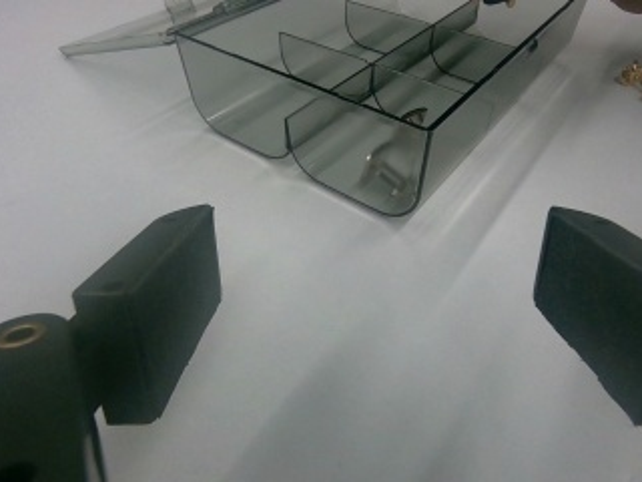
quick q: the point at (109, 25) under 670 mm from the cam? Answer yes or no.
yes
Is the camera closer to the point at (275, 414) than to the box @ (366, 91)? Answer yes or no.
yes
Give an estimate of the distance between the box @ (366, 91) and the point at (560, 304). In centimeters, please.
15.0 cm
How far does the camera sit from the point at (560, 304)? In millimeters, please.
79 mm
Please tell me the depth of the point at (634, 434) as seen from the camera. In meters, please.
0.109 m
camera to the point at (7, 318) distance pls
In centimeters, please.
14.3 cm
